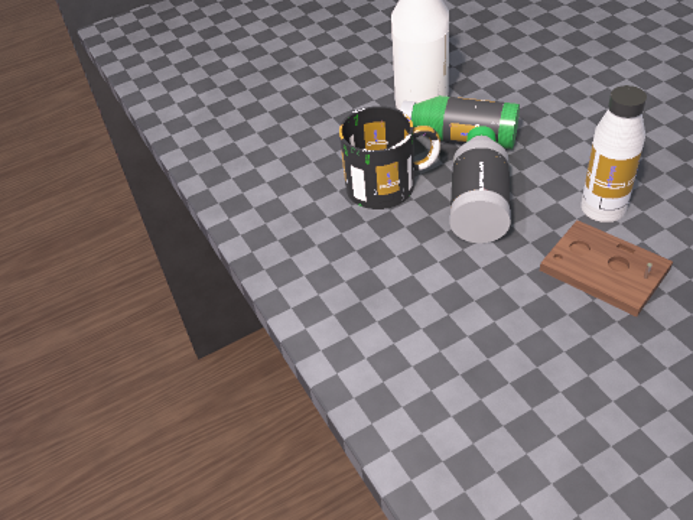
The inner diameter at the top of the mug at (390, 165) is 2.7 inches.
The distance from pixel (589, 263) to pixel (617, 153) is 4.0 inches.
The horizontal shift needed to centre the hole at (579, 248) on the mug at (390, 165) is 8.6 inches.
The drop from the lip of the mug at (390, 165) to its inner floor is 2.9 inches.
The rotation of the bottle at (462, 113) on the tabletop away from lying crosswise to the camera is 17°.
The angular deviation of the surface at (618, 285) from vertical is 90°.
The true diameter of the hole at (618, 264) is 0.8 inches.
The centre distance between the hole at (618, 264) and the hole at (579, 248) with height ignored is 1.5 inches.
